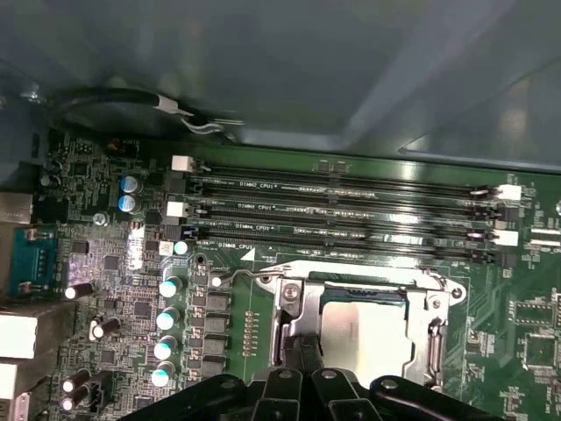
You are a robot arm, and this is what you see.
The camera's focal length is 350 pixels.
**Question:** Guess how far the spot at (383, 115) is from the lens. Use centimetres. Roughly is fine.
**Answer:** Approximately 12 centimetres

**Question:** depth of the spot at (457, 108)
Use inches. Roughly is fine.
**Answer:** Approximately 4 inches

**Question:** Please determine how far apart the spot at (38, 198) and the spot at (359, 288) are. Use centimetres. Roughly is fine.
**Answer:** Approximately 15 centimetres

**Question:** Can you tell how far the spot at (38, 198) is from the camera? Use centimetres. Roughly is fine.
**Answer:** Approximately 15 centimetres

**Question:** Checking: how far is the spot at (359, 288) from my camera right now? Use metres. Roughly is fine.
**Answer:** Approximately 0.17 metres

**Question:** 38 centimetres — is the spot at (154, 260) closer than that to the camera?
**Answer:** Yep

